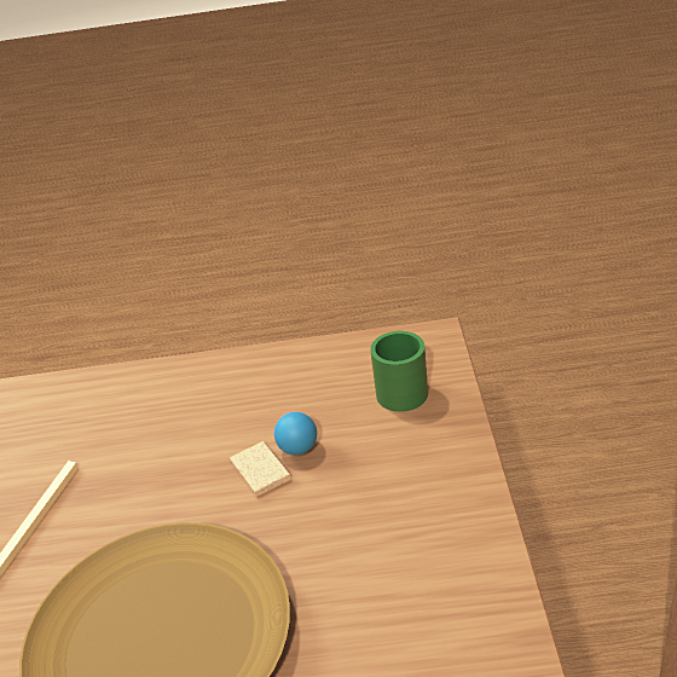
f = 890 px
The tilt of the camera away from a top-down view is 53 deg.
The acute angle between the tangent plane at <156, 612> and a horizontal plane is 0 deg.
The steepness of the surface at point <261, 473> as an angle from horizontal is 0 deg.
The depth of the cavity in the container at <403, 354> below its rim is 6.1 cm.
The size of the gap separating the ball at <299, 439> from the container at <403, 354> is 7.9 cm.
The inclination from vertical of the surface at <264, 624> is 67 deg.
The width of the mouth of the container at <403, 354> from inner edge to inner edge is 4.5 cm.
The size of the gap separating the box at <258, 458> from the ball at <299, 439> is 0.8 cm.
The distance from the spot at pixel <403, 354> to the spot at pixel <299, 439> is 15.4 cm.
